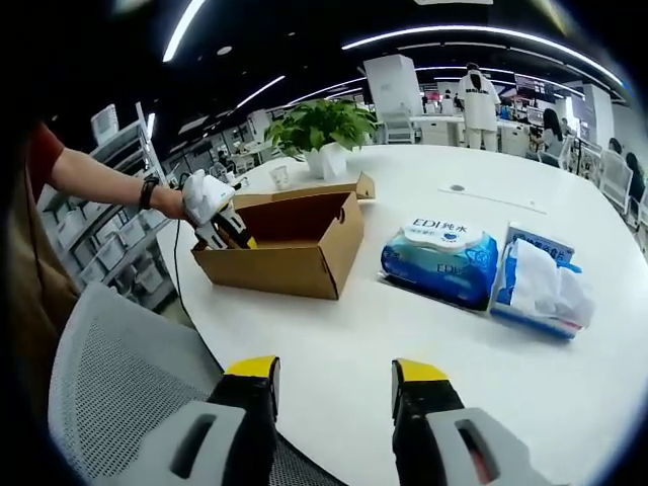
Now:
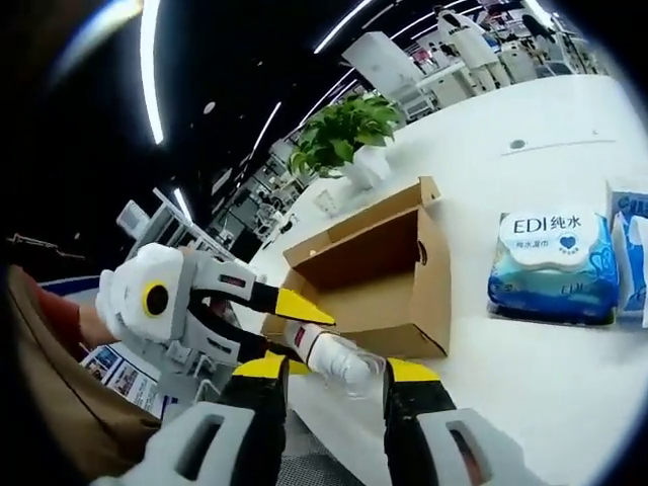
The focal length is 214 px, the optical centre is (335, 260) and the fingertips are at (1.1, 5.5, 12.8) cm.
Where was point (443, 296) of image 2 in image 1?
[347, 254]
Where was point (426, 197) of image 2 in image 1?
[361, 189]
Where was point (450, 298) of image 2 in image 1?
[352, 262]
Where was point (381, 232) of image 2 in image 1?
[315, 201]
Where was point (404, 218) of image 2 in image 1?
[337, 195]
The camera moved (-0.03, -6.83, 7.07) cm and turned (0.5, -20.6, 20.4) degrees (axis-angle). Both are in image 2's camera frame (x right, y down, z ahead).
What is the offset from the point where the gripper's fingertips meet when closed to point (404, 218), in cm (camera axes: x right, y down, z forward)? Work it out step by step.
Same point in image 1: (337, 195)
Lens distortion: small
Corrected for the turn = (337, 195) rotated by (-0.5, 20.6, -20.4) degrees = (391, 183)
Parallax in y = 183 − 218 = -35 px
Pixels from centre = 183 − 260 = -77 px
Depth = (focal length × move down − pixels from centre × move ahead) / parallax = (214 × (-6.83) − (-77) × 7.07) / (-35) = (-1461.62 − (-544.39)) / (-35) = -917.23 / (-35) = 26.2 cm
Right of the camera ≈ 8.9 cm
Down from the camera ≈ -5.5 cm
From the fingertips = (right, down, depth) − fingertips = (8.9, -5.5, 26.2) − (1.1, 5.5, 12.8) = (7.8, -11.0, 13.4) cm
Between the fingers? no
